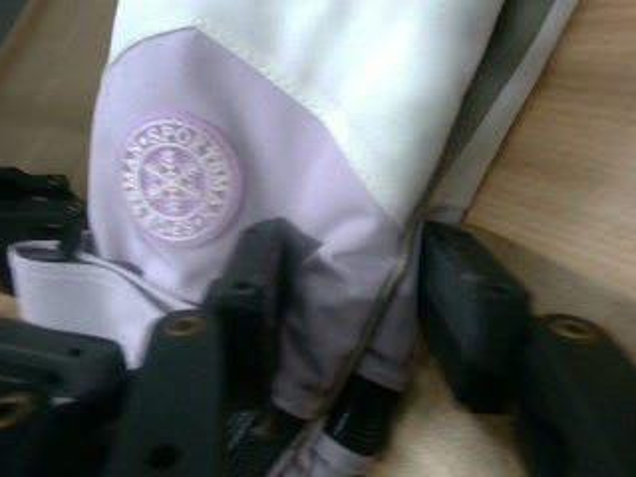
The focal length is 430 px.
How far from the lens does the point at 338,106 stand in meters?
0.094

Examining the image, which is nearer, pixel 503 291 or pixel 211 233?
pixel 503 291

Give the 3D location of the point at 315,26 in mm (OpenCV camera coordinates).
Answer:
(-1, -47, 96)

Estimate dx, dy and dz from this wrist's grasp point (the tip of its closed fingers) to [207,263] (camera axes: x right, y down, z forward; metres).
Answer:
(-0.036, 0.000, 0.001)

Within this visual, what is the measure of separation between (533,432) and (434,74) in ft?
0.216

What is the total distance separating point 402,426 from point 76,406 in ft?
0.228

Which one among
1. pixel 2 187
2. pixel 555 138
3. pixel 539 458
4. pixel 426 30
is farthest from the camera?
pixel 2 187

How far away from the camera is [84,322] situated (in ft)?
0.421

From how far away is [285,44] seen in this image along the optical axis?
9.8 centimetres

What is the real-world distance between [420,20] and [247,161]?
4.8cm

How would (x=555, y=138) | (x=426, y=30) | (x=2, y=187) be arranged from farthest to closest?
(x=2, y=187) > (x=555, y=138) > (x=426, y=30)

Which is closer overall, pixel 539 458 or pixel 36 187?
pixel 539 458

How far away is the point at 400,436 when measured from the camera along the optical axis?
0.102 m

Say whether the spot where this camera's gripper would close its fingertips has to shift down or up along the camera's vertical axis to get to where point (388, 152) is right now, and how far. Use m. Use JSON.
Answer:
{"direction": "up", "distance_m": 0.024}

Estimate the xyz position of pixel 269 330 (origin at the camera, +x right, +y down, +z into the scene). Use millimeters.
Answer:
(-9, 17, 79)

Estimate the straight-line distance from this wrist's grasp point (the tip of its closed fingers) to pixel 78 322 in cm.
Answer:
8.3

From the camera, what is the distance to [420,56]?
0.086 m

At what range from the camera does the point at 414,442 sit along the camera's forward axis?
10.1 cm

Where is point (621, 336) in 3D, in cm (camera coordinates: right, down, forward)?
(5.9, 1.9, 8.5)

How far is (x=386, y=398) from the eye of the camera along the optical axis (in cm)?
9.0

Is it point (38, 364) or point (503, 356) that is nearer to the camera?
point (503, 356)

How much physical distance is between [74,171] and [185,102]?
0.180 metres

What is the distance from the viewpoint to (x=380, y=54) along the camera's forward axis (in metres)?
0.090

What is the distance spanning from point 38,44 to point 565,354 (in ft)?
0.836

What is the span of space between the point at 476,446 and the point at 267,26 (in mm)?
104

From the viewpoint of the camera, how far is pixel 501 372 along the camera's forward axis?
7.2 centimetres

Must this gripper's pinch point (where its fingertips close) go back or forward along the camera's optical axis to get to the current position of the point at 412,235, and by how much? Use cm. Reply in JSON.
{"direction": "back", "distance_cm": 2.0}
